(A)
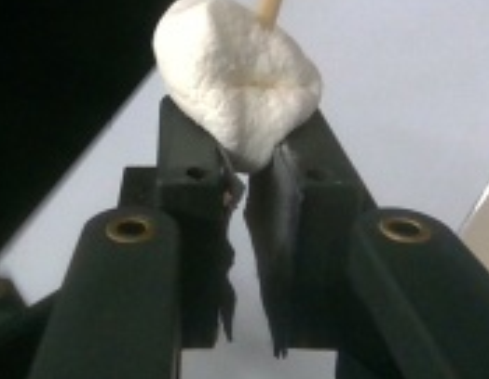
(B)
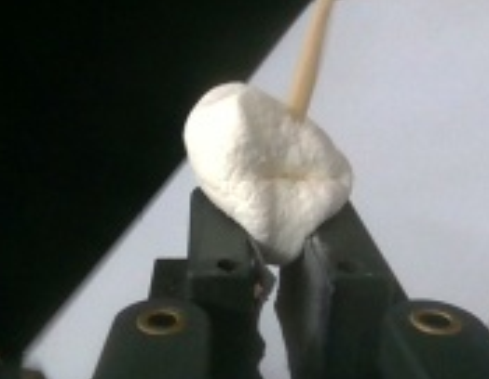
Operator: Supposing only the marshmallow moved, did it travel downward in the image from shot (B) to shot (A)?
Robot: no
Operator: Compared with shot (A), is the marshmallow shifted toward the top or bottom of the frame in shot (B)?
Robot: bottom
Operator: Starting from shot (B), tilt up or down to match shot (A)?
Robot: down
